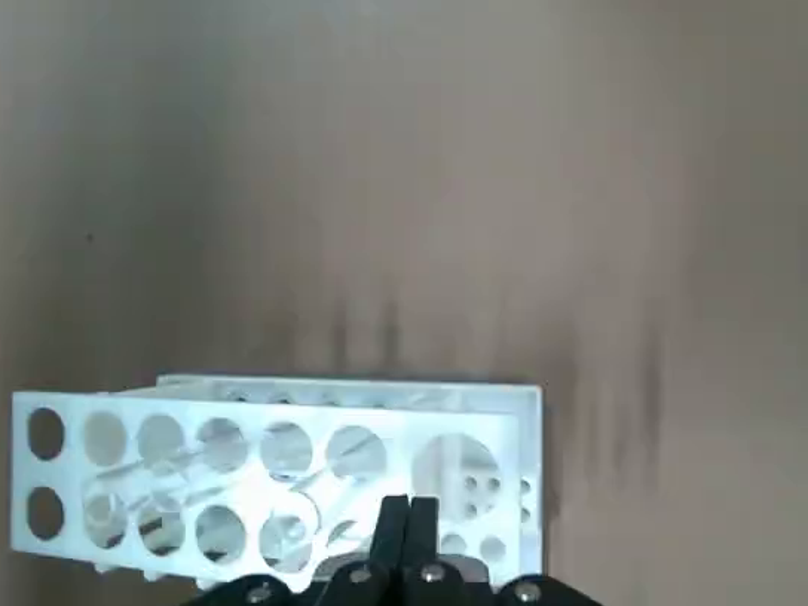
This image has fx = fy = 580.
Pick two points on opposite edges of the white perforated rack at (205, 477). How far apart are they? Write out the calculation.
Actual span ≈ 23.8 cm
Opposite edges: (12, 478), (539, 486)
Span in the image = √((539 − 12)² + (486 − 478)²) = 527 px
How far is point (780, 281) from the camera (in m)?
0.262
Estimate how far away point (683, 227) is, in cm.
27.3
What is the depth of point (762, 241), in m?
0.264
